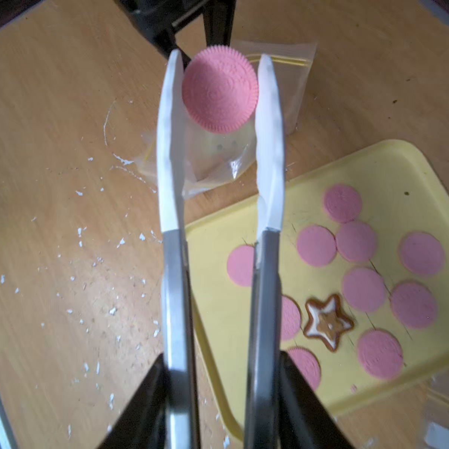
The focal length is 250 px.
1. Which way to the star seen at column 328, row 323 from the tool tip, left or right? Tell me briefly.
Right, no doubt.
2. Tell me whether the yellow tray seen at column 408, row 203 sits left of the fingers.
no
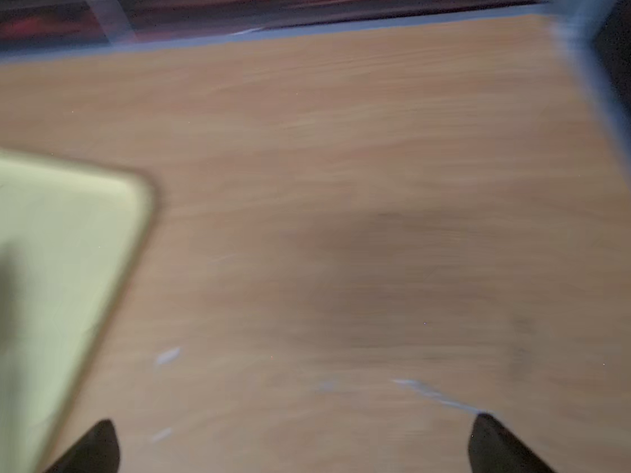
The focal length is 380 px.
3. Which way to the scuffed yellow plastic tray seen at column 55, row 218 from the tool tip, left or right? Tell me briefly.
Left, no doubt.
